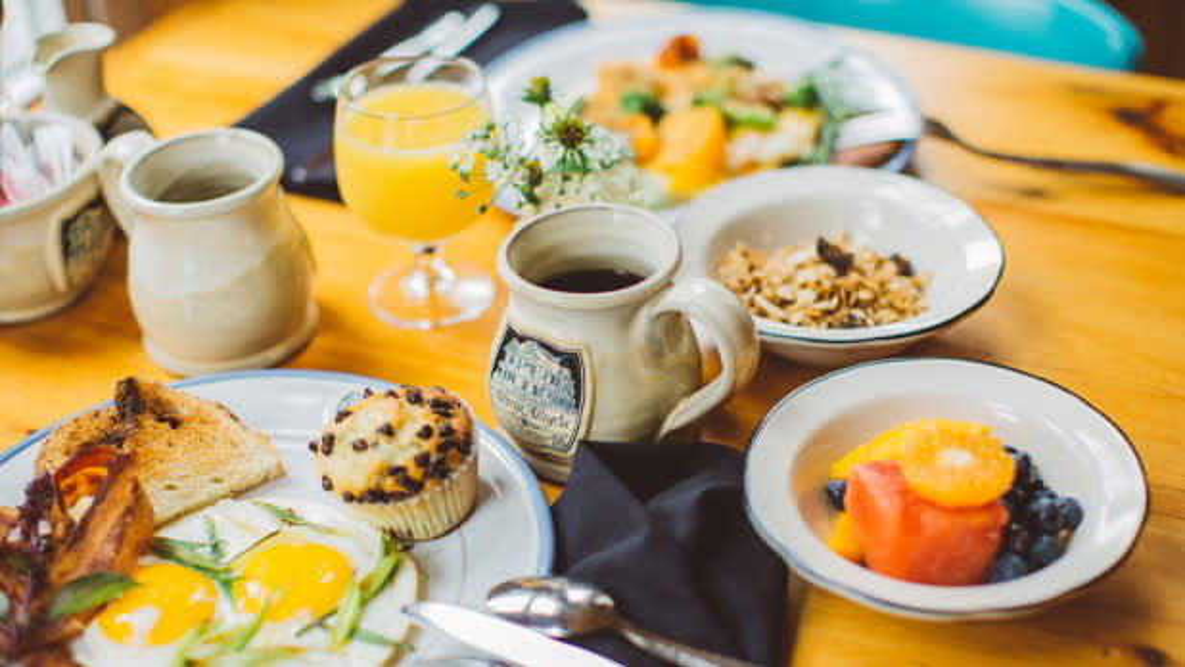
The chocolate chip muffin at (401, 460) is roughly 6.4 cm across.
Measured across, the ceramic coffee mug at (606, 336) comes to 10.2 cm.
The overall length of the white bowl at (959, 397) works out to 16.0 cm.
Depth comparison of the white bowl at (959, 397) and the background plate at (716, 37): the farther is the background plate.
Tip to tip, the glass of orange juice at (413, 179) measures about 13.3 cm.
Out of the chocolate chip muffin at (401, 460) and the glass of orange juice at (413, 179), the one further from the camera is the glass of orange juice.
